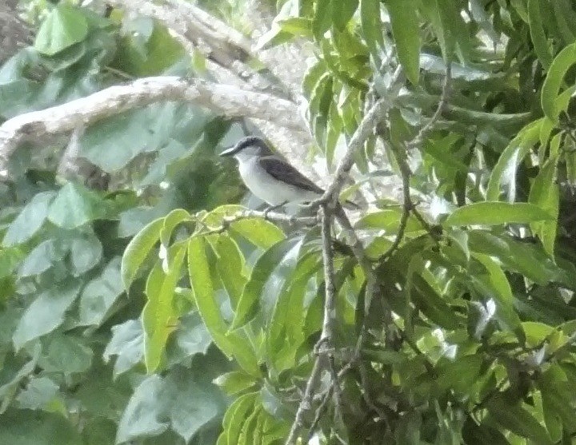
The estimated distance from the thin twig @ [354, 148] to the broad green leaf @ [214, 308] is 0.29 metres.
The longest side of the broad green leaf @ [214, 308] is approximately 0.20 metres.
